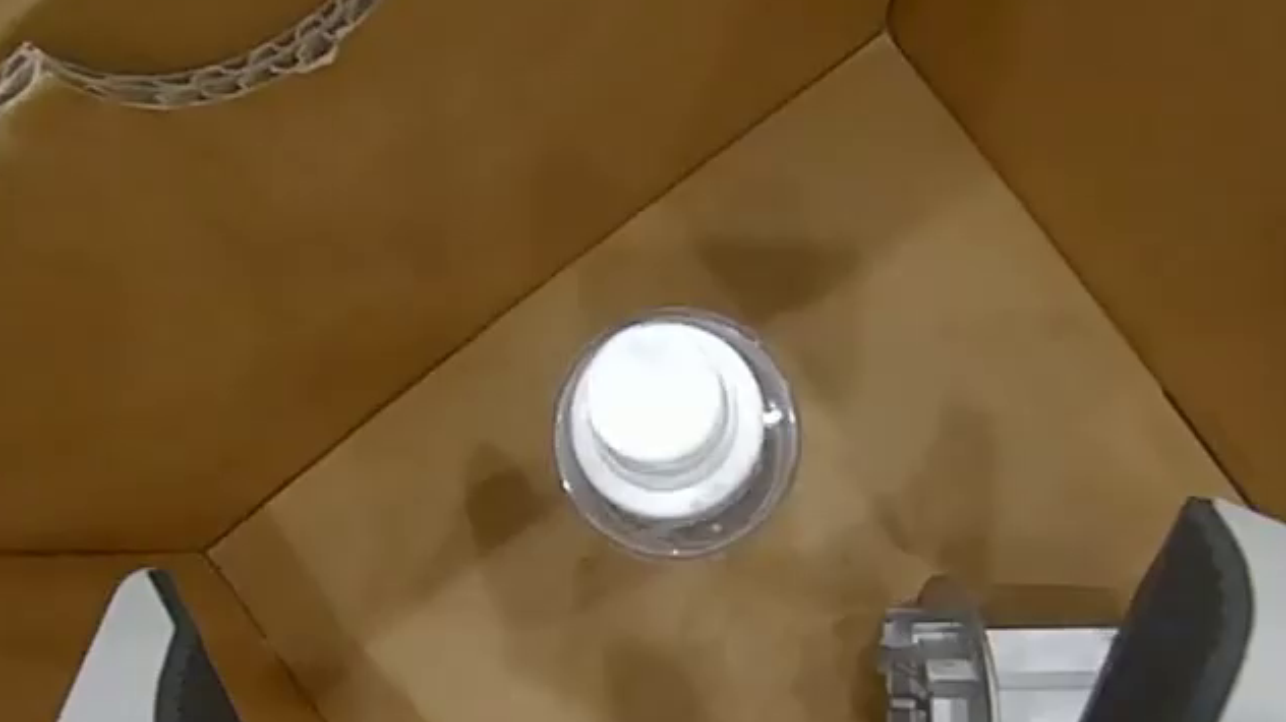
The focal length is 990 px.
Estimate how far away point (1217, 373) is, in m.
0.219
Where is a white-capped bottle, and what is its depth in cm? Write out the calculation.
Position in the image: (676, 432)
Opposite edges: (554, 436), (798, 436)
Span in pixels = 798 - 554 = 244 px
True span ≈ 6.2 cm
Distance = focal length × true span / span in pixels = 990 × 6.2 / 244 = 25.2 cm
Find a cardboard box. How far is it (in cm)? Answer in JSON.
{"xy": [1272, 108], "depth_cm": 15.1}
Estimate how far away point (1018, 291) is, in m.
0.248
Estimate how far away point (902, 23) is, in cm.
23.8
